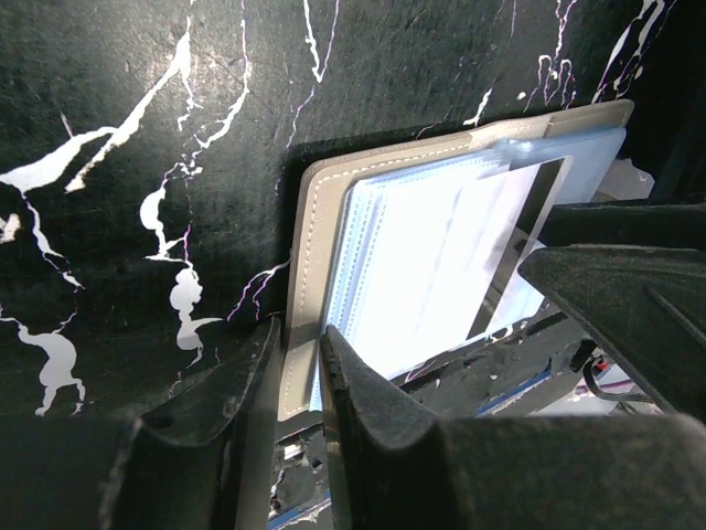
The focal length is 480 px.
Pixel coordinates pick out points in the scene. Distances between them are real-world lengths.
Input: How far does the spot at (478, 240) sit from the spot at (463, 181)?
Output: 29 millimetres.
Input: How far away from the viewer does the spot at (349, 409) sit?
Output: 80 millimetres.
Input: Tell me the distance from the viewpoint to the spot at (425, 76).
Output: 128 millimetres.
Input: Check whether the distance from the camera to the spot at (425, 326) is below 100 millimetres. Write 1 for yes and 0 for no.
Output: 0
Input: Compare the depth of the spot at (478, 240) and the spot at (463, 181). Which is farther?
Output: The spot at (478, 240).
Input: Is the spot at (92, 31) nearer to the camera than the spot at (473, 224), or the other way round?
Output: The spot at (92, 31).
